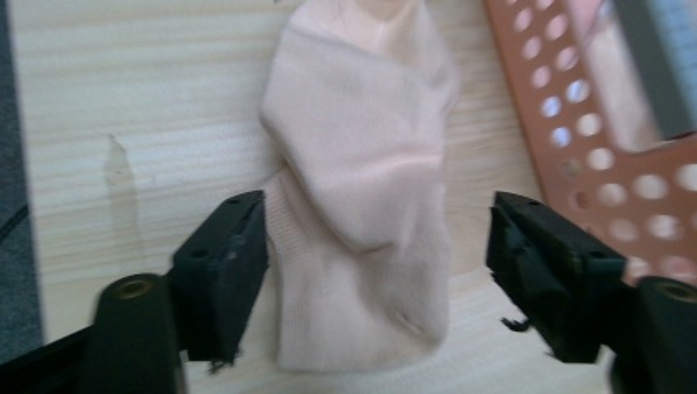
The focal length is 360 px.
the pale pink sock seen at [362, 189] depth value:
14.0cm
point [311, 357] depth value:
14.6cm
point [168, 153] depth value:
14.8cm
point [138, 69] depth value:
15.2cm
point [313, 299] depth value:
14.5cm
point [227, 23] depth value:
16.4cm
